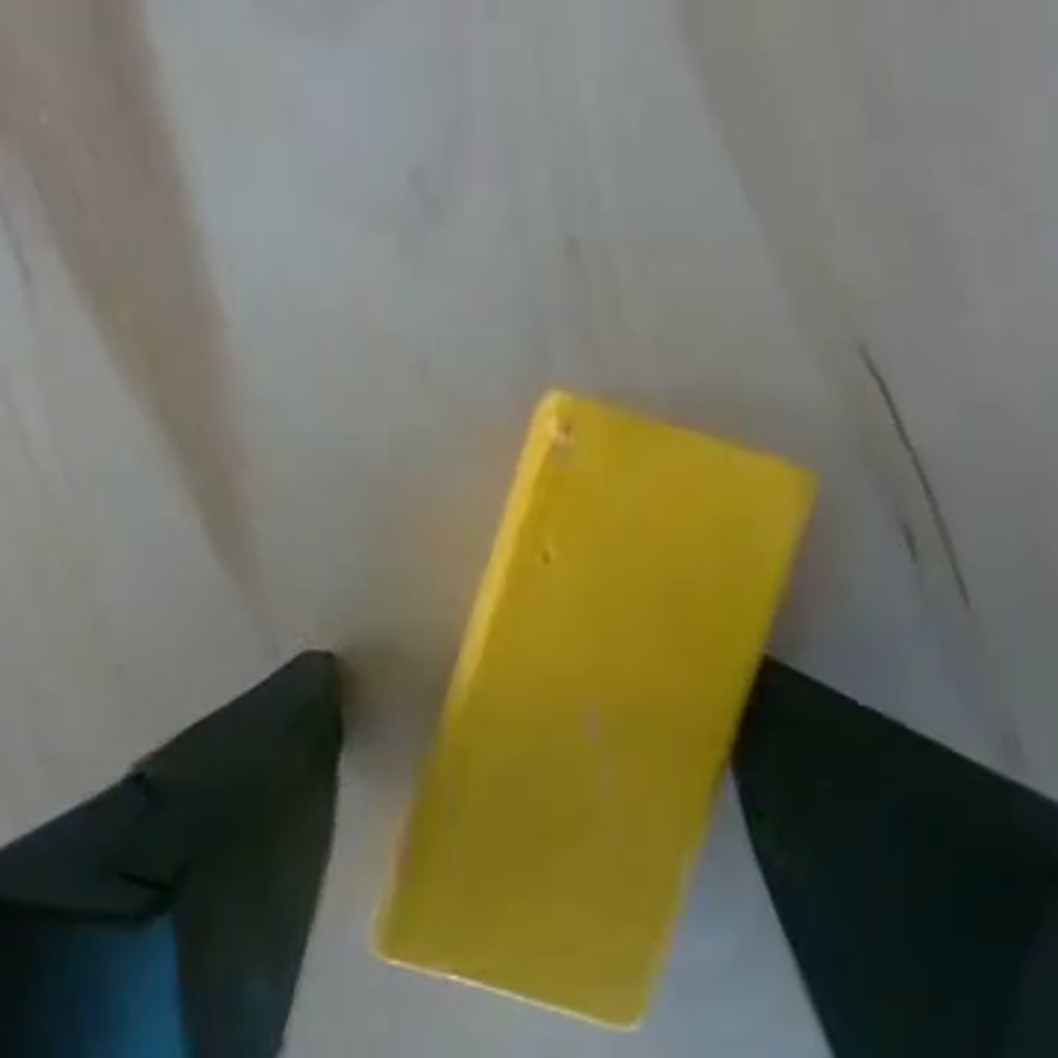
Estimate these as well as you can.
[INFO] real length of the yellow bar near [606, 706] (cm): 6
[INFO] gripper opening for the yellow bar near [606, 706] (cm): 3
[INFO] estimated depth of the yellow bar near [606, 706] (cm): 9
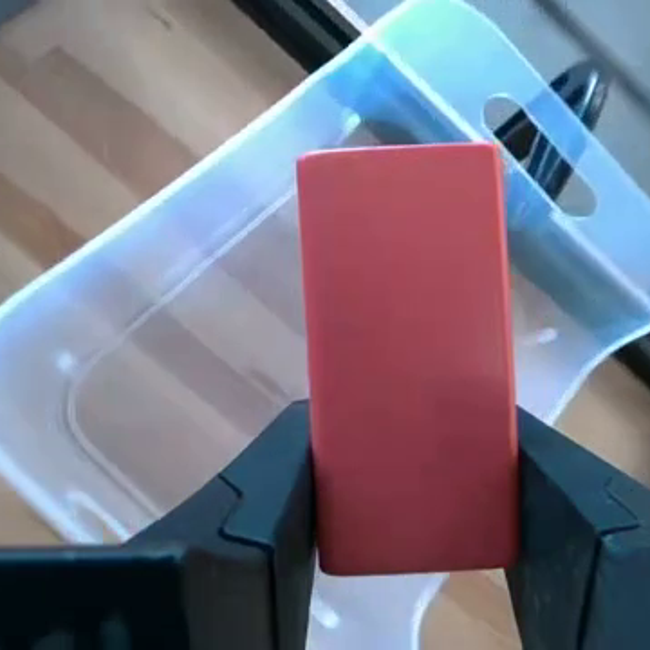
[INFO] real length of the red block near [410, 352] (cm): 6
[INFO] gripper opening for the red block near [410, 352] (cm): 3
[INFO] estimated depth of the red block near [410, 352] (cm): 8
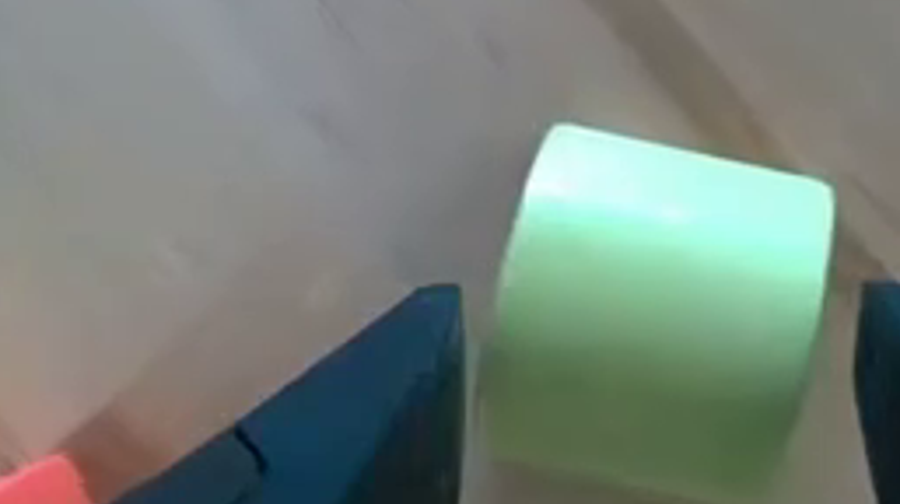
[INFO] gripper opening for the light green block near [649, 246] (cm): 3
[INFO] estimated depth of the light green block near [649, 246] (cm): 11
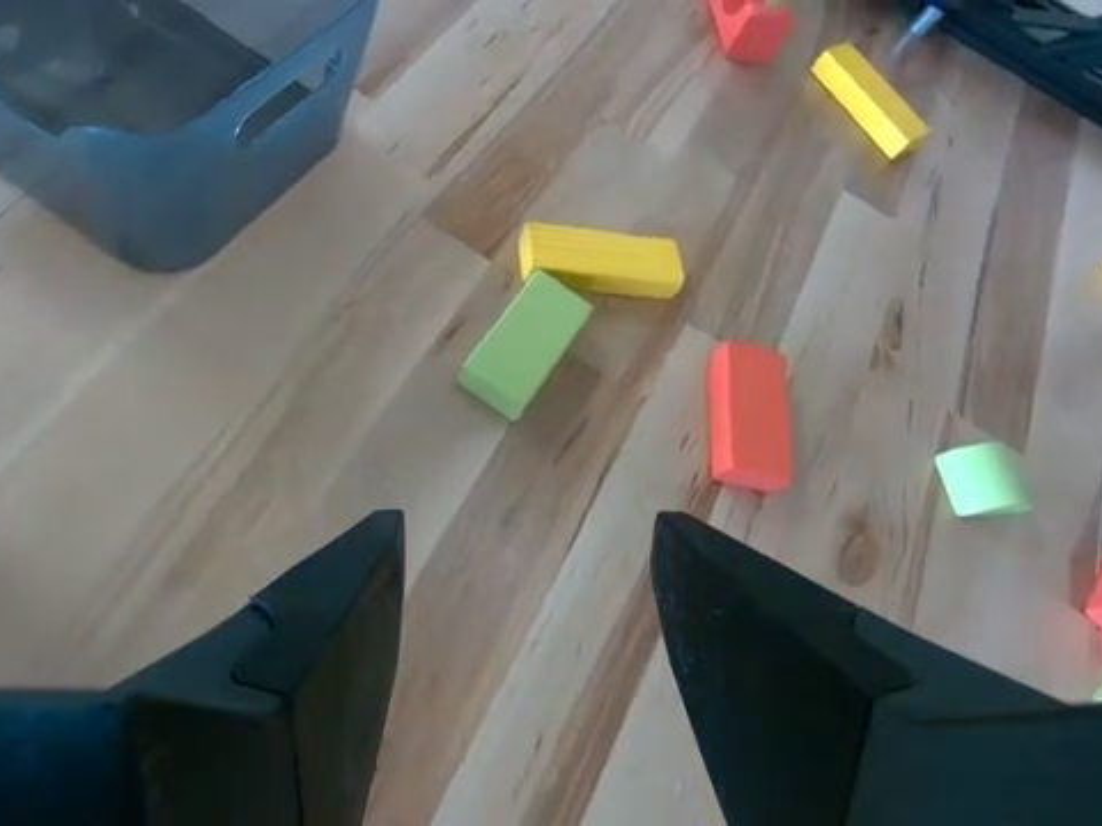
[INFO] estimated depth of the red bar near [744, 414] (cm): 31
